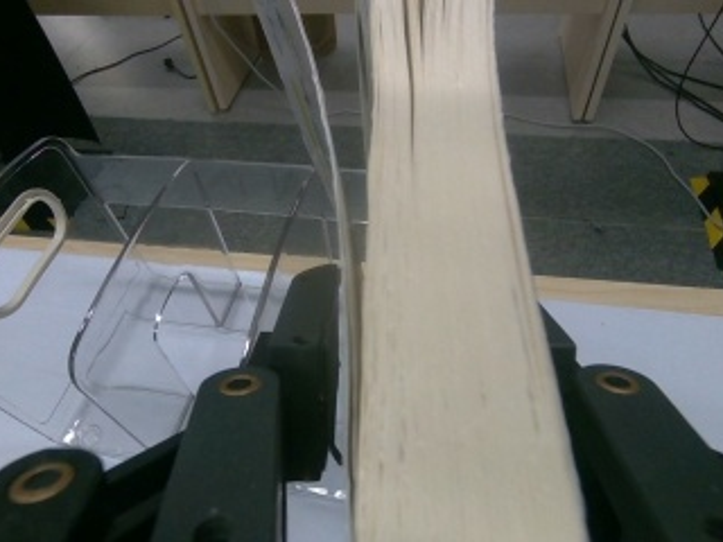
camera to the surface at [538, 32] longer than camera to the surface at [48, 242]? Yes.
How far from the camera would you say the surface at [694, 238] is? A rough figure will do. Around 1.2 m.
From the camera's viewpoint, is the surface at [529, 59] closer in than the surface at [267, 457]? No.
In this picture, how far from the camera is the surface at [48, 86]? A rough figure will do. Around 1.3 m.
